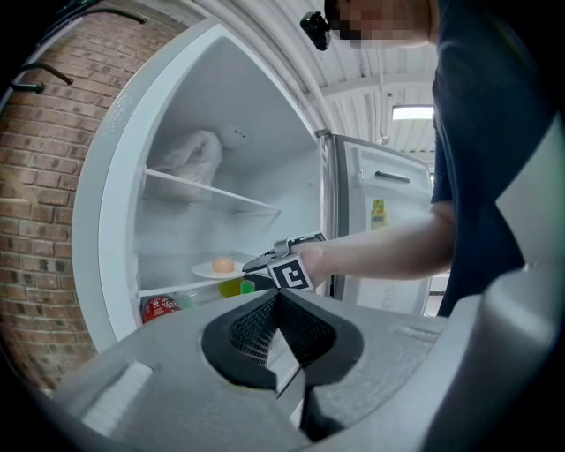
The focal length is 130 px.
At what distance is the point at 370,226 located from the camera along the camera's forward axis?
32.7 centimetres

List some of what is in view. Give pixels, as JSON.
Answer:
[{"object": "plate", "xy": [210, 271]}]

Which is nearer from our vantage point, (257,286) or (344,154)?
(257,286)

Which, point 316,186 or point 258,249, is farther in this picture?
point 258,249

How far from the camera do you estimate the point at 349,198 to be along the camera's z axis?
0.371 metres

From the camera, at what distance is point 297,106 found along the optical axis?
0.280 meters

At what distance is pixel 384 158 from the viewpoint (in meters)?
0.377

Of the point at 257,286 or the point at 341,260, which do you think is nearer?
the point at 341,260

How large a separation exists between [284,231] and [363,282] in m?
0.305

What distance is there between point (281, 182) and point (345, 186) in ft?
0.774

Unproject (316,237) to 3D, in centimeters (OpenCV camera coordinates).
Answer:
(6.9, 2.5, 26.4)

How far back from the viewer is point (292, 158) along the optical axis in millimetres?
475

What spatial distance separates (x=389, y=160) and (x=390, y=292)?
474 mm

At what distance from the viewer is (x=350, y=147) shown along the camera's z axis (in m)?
0.383

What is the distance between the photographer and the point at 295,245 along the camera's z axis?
0.243 metres

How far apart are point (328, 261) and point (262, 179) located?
0.460 meters

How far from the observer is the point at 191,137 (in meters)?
0.278

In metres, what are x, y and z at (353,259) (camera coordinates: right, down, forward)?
(0.104, 0.050, 0.178)
